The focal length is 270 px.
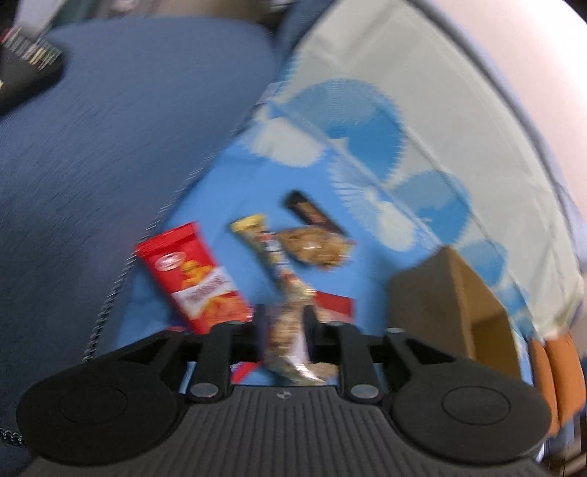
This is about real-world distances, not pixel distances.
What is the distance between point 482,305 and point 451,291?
0.23m

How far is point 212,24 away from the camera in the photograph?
0.942ft

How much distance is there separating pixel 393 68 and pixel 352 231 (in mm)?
355

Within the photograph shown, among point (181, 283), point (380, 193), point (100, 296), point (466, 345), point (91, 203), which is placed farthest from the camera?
point (380, 193)

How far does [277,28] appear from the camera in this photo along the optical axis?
1.369 ft

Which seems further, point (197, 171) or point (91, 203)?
point (197, 171)

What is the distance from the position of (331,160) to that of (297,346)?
1.425ft

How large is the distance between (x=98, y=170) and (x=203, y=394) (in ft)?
0.40

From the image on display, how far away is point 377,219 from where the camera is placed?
563 millimetres

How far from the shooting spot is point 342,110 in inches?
19.83

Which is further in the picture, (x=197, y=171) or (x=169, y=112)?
(x=197, y=171)

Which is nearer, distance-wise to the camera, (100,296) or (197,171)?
(100,296)

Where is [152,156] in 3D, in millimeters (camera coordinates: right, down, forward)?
(-89, -59, 158)

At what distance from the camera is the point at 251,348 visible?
9.3 cm

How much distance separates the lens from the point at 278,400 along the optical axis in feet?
0.19

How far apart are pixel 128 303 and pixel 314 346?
0.20 m

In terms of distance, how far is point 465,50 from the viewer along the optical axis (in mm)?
394

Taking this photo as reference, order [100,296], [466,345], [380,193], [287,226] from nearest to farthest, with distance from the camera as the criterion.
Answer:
[100,296] → [466,345] → [287,226] → [380,193]

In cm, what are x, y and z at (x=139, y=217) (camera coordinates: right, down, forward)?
(-10.8, -2.1, 18.1)

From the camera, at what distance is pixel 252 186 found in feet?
1.30

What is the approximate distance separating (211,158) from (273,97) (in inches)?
9.79

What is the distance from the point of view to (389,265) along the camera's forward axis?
0.49 meters

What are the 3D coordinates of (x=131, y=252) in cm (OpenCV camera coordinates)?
(-12.5, 0.6, 19.6)
